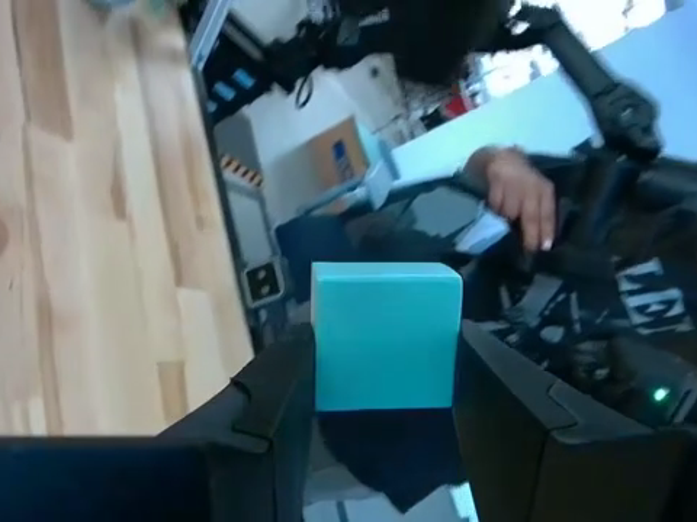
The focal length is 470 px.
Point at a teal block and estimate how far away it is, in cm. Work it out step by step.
Pixel: (385, 305)
Edges: (386, 264), (386, 408)
Size in pixels = 408 − 264 = 144 px
True size ≈ 3.0 cm
Depth = focal length × true size ÷ size in pixels = 470 × 3.0 ÷ 144 = 9.8 cm
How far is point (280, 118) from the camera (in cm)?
319.4
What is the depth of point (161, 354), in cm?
39.0
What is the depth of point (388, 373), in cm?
9.7
